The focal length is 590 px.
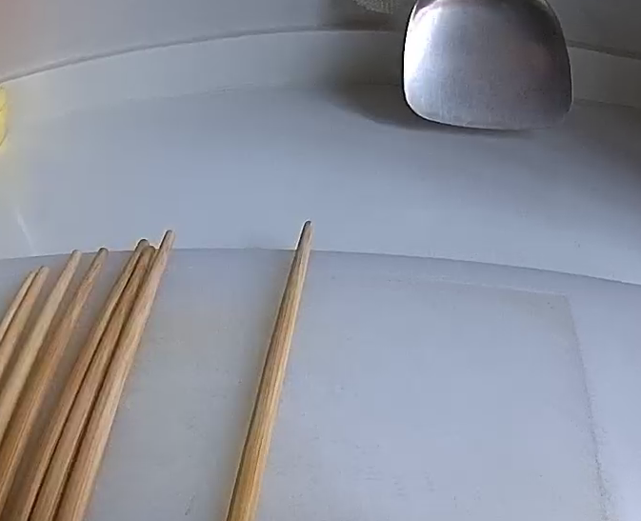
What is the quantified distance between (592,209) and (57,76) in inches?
14.48

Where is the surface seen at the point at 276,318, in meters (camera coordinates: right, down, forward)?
(-0.015, 0.020, 0.201)

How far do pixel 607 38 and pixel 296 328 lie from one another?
0.326 meters

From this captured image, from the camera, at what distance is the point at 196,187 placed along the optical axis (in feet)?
0.968

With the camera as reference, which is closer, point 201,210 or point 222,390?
point 222,390

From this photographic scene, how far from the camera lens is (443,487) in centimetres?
14.7

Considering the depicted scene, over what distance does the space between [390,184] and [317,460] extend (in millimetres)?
164

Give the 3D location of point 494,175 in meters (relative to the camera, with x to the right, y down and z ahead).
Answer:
(0.087, -0.047, 0.291)

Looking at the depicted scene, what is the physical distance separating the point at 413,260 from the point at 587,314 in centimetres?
6.8

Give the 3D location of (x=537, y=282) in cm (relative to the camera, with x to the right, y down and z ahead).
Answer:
(8.1, 0.5, 21.1)

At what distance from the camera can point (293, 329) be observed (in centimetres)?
19.5

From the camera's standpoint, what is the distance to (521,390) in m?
0.172

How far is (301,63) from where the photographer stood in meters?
0.390

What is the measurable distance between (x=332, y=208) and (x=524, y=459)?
0.151m

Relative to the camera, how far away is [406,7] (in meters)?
0.355

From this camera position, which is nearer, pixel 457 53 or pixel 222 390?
pixel 222 390

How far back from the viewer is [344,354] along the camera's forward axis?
0.609ft

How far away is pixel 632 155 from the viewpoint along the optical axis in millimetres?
319

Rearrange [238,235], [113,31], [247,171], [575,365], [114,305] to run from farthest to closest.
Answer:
[113,31] → [247,171] → [238,235] → [114,305] → [575,365]

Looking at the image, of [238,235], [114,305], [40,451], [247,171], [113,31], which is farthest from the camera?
[113,31]

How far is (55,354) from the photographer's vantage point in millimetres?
188

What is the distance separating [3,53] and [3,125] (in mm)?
66

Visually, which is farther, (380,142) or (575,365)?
(380,142)
